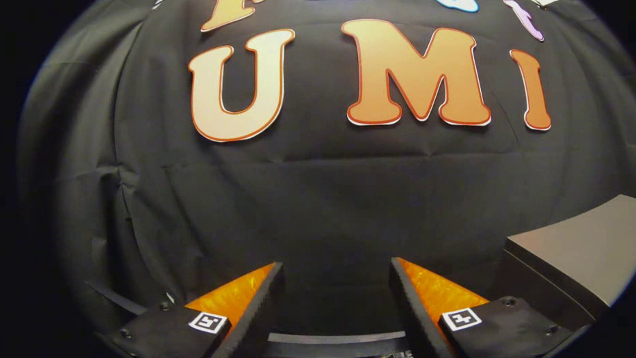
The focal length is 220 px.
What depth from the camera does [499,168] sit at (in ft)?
1.51

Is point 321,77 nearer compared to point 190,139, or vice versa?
point 321,77

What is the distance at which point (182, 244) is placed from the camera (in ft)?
2.09

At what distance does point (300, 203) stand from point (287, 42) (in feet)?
1.58

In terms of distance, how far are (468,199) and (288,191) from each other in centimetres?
46.0

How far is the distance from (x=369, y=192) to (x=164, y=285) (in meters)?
0.80

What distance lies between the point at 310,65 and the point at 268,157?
0.912ft

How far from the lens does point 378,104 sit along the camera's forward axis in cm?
47.2

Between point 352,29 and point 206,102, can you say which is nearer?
point 352,29

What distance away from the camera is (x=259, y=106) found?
51.1 cm

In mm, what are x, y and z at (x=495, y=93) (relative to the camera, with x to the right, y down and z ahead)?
(484, -274, 431)

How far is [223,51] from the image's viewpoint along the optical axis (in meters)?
0.51

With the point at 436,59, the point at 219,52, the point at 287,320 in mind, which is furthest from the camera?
the point at 287,320

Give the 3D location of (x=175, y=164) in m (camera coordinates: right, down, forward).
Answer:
(-0.429, -0.049, 0.577)

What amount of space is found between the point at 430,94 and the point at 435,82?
44 mm

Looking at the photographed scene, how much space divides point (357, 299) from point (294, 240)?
10.96 inches

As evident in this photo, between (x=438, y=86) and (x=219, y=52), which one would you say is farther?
(x=219, y=52)

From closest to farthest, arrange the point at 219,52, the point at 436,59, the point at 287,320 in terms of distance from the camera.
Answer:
the point at 436,59
the point at 219,52
the point at 287,320

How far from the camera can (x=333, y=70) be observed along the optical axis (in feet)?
1.56

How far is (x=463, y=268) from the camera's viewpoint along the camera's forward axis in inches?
20.00

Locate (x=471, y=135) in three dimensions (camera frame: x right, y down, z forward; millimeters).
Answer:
(381, -126, 458)

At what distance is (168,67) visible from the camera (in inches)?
20.77

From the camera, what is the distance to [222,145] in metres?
0.55
